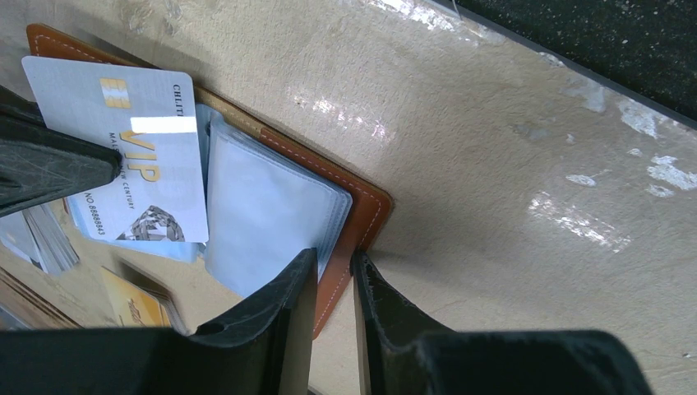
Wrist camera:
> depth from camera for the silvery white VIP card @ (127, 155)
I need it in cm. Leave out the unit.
14.4
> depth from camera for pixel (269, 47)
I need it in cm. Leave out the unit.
12.3
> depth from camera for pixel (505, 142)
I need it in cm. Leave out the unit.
10.5
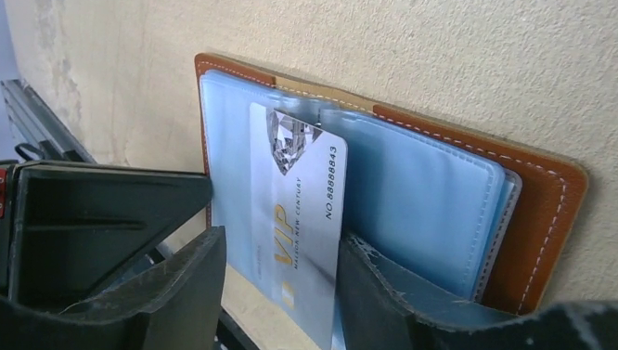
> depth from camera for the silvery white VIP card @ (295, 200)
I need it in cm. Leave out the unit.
14.6
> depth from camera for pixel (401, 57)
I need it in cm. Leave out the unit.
11.9
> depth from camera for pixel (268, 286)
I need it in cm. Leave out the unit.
17.7
